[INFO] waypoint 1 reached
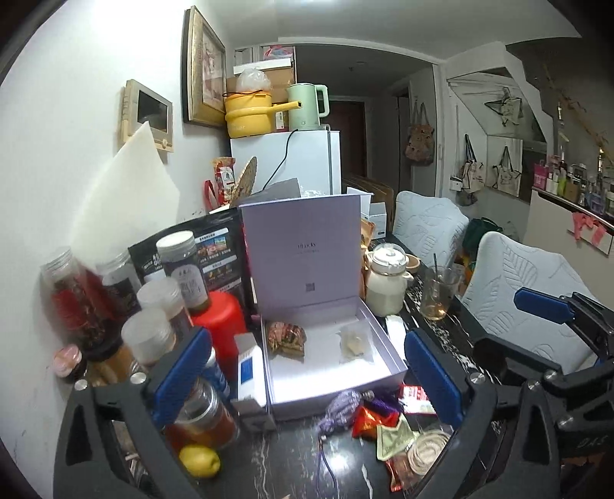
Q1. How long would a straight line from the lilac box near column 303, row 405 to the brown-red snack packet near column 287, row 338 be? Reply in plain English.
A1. The brown-red snack packet near column 287, row 338 lies at a distance from the lilac box near column 303, row 405 of about 15.3 cm.

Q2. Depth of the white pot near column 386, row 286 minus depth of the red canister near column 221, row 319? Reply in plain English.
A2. The white pot near column 386, row 286 sits deeper in the scene than the red canister near column 221, row 319, by 14.7 cm.

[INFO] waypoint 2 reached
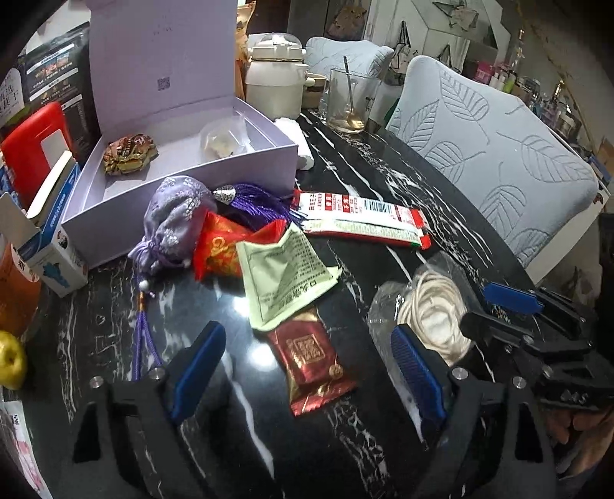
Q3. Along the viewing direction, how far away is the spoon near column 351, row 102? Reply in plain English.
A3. The distance between the camera and the spoon near column 351, row 102 comes out to 31.4 cm.

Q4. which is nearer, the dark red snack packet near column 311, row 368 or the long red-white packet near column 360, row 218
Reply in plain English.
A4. Between the dark red snack packet near column 311, row 368 and the long red-white packet near column 360, row 218, the one that comes first in depth is the dark red snack packet.

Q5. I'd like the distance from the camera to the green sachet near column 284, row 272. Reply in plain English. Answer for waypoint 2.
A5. The green sachet near column 284, row 272 sits 14.6 cm from the camera.

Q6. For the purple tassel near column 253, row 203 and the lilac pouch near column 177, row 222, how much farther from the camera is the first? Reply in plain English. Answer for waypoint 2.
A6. The front-to-back separation from the lilac pouch near column 177, row 222 back to the purple tassel near column 253, row 203 is 3.6 cm.

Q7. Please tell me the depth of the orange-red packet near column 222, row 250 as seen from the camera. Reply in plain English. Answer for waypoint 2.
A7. Along the camera's viewing axis, the orange-red packet near column 222, row 250 is 14.9 cm out.

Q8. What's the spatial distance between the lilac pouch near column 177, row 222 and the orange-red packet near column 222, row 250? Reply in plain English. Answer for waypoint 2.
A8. The real-world distance between the lilac pouch near column 177, row 222 and the orange-red packet near column 222, row 250 is approximately 4.1 cm.

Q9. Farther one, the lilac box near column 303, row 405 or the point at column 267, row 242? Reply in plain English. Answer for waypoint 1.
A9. Of the lilac box near column 303, row 405 and the point at column 267, row 242, the more remote from the camera is the point at column 267, row 242.

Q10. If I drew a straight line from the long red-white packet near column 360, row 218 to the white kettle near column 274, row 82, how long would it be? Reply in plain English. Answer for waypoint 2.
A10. The distance from the long red-white packet near column 360, row 218 to the white kettle near column 274, row 82 is 25.5 cm.

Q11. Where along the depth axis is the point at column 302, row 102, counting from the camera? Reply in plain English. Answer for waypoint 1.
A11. The z-distance from the camera to the point at column 302, row 102 is 91.7 cm.

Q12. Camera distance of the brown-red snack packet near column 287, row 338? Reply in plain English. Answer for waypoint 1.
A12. The distance between the lens and the brown-red snack packet near column 287, row 338 is 43.7 cm.

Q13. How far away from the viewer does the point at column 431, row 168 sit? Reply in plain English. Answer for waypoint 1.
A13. Looking through the camera, the point at column 431, row 168 is about 189.7 cm away.

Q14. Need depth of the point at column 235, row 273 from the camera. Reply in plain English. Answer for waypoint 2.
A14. The distance between the lens and the point at column 235, row 273 is 15.2 cm.

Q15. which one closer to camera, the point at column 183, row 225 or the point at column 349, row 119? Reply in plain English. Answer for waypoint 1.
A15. Between the point at column 183, row 225 and the point at column 349, row 119, the lens is nearest to the point at column 183, row 225.

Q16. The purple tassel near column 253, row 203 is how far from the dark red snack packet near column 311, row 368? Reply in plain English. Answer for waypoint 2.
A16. In the real scene, the dark red snack packet near column 311, row 368 and the purple tassel near column 253, row 203 are separated by 13.1 cm, point to point.

